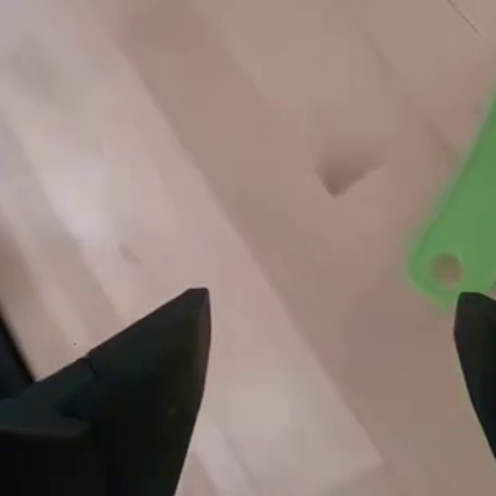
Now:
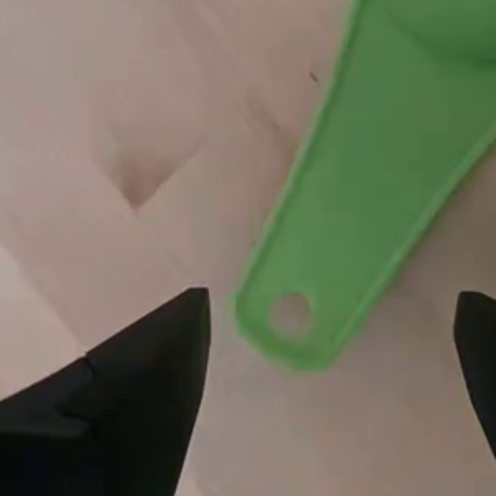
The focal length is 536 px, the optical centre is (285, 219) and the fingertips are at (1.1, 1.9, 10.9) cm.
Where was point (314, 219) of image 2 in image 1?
[470, 207]
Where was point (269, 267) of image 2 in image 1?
[434, 238]
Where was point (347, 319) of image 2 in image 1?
[488, 278]
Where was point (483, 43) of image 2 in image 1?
out of view
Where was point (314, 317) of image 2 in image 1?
[463, 273]
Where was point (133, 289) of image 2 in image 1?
[326, 257]
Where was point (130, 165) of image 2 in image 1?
[335, 168]
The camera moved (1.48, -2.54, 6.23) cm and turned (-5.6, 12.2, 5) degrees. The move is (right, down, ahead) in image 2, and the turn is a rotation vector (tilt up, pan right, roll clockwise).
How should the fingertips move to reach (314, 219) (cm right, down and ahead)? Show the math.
In image 1: (470, 207)
Lens distortion: small
With the camera's turn undone = (470, 207) rotated by (5.6, -12.2, -5) degrees = (346, 145)
Shift in y = 145 - 219 = -74 px
Pixels from centre = 145 - 219 = -74 px
Depth = (focal length · move down - pixels from centre · move ahead) / shift = (536 · (-2.54) - (-74) · 6.23) / (-74) = (-1361.44 - (-461.02)) / (-74) = -900.42 / (-74) = 12.2 cm
Right of the camera = (x - centre x) · depth / focal length = (314 - 285) · 12.2 / 536 = 0.7 cm
Down from the camera = (y - centre y) · depth / focal length = (219 - 219) · 12.2 / 536 = 0.0 cm
From the fingertips = (right, down, depth) - fingertips = (0.7, 0.0, 12.2) - (1.1, 1.9, 10.9) = (-0.4, -1.9, 1.3) cm
Would the fingertips close on that exact spot? no
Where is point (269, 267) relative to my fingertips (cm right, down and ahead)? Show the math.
In image 1: (434, 238)
Lens distortion: small
With the camera's turn undone = (434, 238) rotated by (5.6, -12.2, -5) degrees = (315, 178)
Shift in y = 178 - 267 = -89 px
Pixels from centre = 178 - 219 = -41 px
Depth = (focal length · move down - pixels from centre · move ahead) / shift = (536 · (-2.54) - (-41) · 6.23) / (-89) = (-1361.44 - (-255.43)) / (-89) = -1106.01 / (-89) = 12.4 cm
Right of the camera = (x - centre x) · depth / focal length = (269 - 285) · 12.4 / 536 = -0.4 cm
Down from the camera = (y - centre y) · depth / focal length = (267 - 219) · 12.4 / 536 = 1.1 cm
From the fingertips = (right, down, depth) - fingertips = (-0.4, 1.1, 12.4) - (1.1, 1.9, 10.9) = (-1.5, -0.8, 1.5) cm
Would the fingertips close on that exact spot? no
